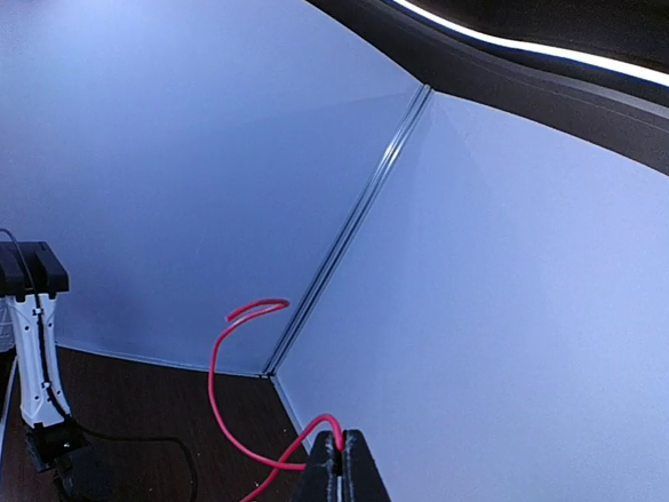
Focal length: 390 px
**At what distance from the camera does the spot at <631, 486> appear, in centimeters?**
38.4 centimeters

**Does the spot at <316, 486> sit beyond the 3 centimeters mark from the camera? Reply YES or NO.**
YES

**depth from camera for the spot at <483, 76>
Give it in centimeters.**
272.4 centimeters

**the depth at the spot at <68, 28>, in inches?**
20.2 inches

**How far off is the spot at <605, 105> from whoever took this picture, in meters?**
1.899 meters

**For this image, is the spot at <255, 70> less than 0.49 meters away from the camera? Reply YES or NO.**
NO

